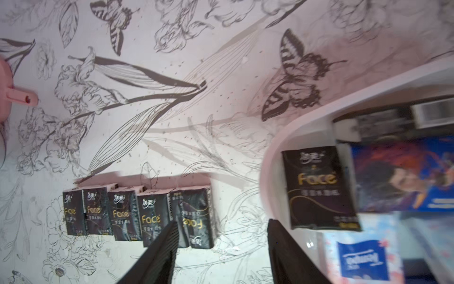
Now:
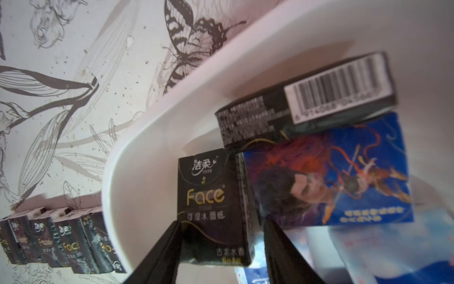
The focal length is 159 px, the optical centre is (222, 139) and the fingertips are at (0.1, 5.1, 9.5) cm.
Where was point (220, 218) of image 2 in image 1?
[335, 194]
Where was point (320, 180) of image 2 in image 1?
[415, 174]
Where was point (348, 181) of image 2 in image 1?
[438, 176]
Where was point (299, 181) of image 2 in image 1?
[398, 174]
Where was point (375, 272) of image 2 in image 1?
out of view
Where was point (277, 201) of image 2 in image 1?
[377, 187]
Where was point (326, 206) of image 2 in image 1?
[419, 194]
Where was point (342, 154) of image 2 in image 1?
[434, 157]
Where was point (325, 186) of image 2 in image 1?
[419, 179]
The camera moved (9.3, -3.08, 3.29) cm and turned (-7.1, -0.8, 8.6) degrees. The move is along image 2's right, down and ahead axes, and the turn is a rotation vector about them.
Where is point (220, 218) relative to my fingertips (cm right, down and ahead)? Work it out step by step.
Same point in image 1: (335, 194)
Lens distortion: small
Without the rotation = (335, 194) rotated by (7.1, 0.8, -8.6) degrees = (341, 156)
Shift in x = 341 - 220 = 121 px
Pixels from centre = 341 - 222 = 119 px
Depth = (focal length * move right - pixels from centre * move ahead) / shift = (159 * 9.3 - 119 * 3.29) / 121 = (1478.7 - 391.51) / 121 = 1087.19 / 121 = 9.0 cm
Right of the camera ≈ -0.1 cm
Down from the camera ≈ 4.2 cm
Offset = (right, down, depth) - fingertips = (-0.1, 4.2, 9.0) - (0.1, 5.1, 9.5) = (-0.2, -0.9, -0.5) cm
Is that point where the fingertips would close? maybe
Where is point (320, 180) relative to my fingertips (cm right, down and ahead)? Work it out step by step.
Same point in image 1: (415, 174)
Lens distortion: small
Without the rotation = (415, 174) rotated by (7.1, 0.8, -8.6) degrees = (421, 125)
Shift in x = 421 - 320 = 101 px
Pixels from centre = 421 - 222 = 199 px
Depth = (focal length * move right - pixels from centre * move ahead) / shift = (159 * 9.3 - 199 * 3.29) / 101 = (1478.7 - 654.71) / 101 = 823.99 / 101 = 8.2 cm
Right of the camera = (x - centre x) * depth / focal length = (320 - 222) * 8.2 / 159 = 5.1 cm
Down from the camera = (y - centre y) * depth / focal length = (180 - 139) * 8.2 / 159 = 2.1 cm
Offset = (right, down, depth) - fingertips = (5.1, 2.1, 8.2) - (0.1, 5.1, 9.5) = (5.0, -3.0, -1.3) cm
Is that point where the fingertips would close? no
